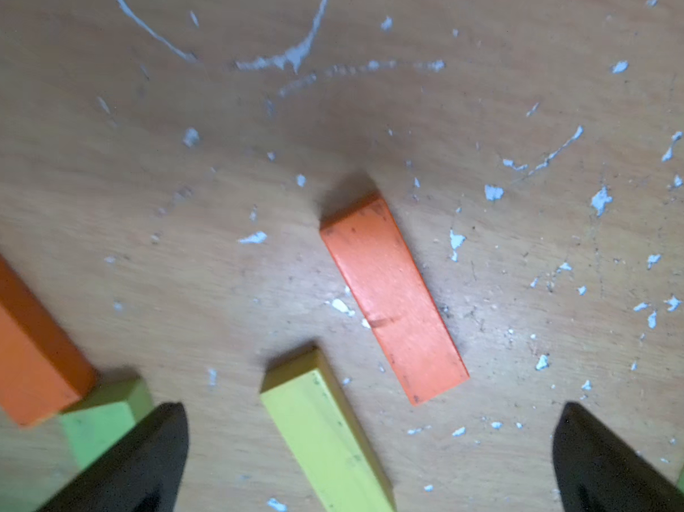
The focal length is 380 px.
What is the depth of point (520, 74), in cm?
15.5
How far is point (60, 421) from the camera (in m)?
0.17
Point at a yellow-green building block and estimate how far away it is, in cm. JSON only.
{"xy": [305, 399], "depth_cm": 16.7}
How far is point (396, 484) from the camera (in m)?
0.20
